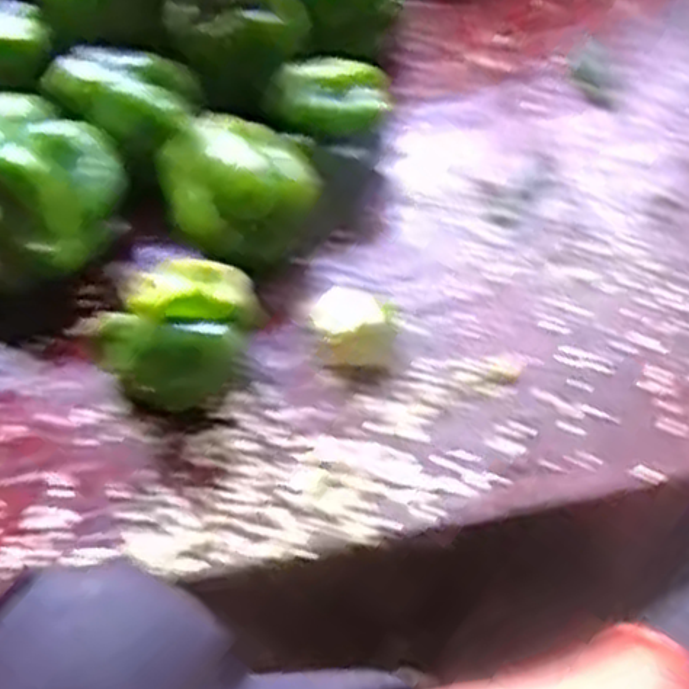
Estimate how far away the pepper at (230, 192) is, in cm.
61.4
